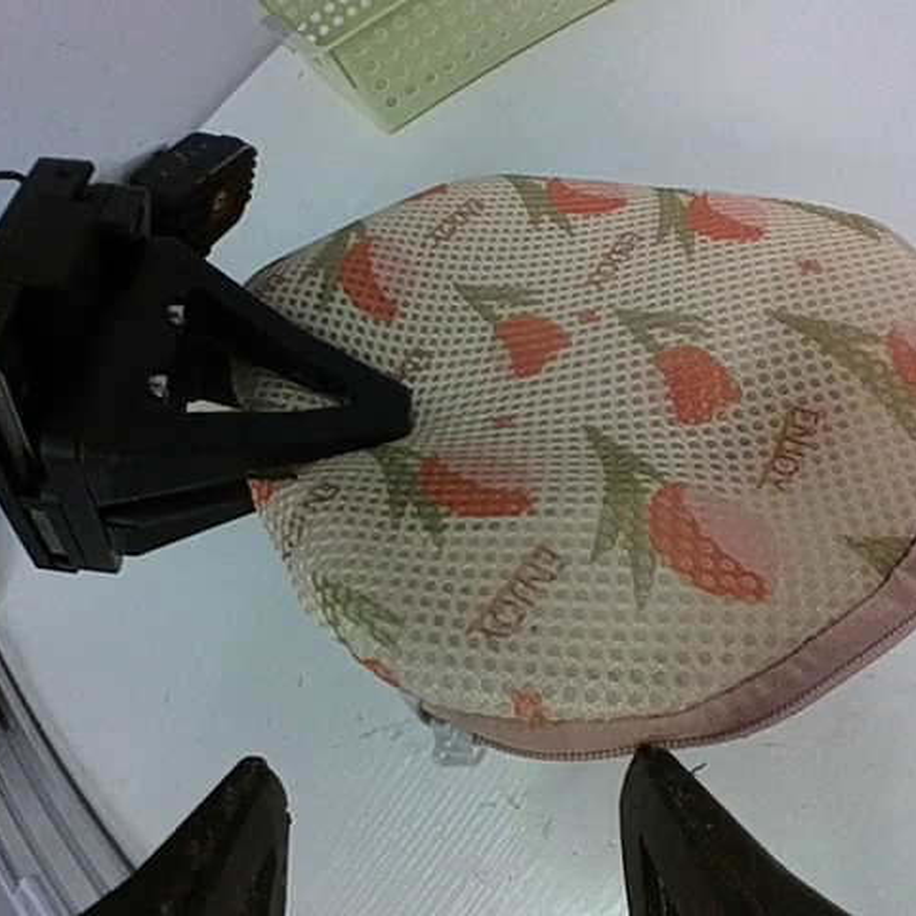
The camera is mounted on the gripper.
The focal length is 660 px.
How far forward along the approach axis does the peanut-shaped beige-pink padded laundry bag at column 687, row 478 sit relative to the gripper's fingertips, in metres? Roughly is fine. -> 0.04 metres
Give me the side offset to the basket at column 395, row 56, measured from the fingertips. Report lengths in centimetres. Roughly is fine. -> left 4 centimetres
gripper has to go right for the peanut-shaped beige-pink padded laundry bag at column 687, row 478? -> yes
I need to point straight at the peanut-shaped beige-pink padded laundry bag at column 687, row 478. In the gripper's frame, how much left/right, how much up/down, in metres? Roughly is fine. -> right 0.04 metres / up 0.03 metres
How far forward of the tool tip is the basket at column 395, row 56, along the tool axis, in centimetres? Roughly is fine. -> 37 centimetres
